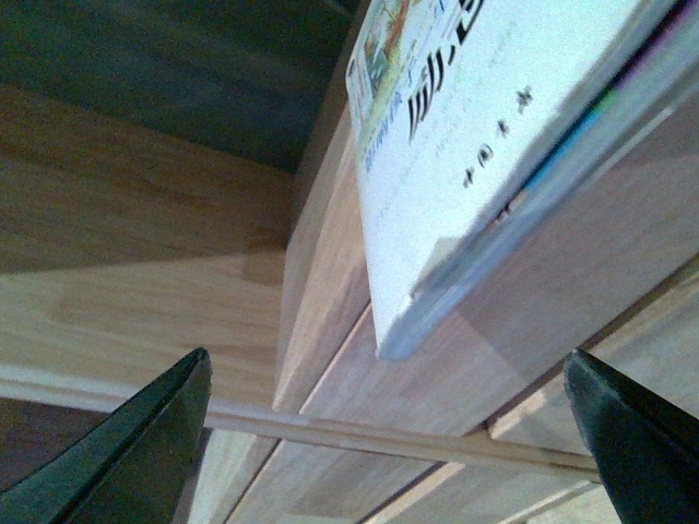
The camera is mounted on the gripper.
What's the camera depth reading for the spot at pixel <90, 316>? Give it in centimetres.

29.2 cm.

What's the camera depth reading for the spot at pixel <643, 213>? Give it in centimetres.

17.5 cm.

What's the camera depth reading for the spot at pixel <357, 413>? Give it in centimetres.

28.8 cm.

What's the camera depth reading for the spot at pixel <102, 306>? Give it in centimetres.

30.0 cm.

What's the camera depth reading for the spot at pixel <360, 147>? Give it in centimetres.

19.3 cm.

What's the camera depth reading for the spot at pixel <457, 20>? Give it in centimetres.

12.2 cm.

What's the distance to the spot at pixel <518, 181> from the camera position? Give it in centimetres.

8.3 cm.

